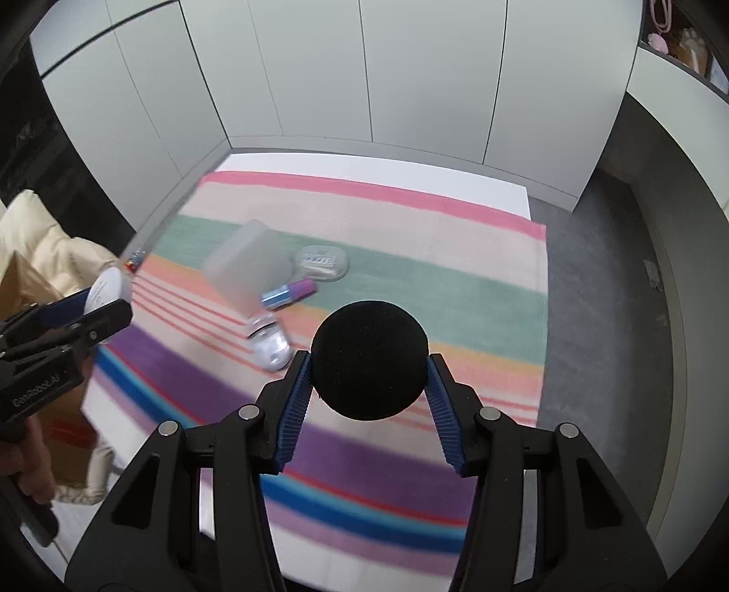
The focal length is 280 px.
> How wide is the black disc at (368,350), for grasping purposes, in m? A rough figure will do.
0.05 m
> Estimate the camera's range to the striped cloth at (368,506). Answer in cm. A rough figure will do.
18 cm
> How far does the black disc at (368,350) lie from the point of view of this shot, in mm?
114 mm
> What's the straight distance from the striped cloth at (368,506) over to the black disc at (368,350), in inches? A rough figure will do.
7 in
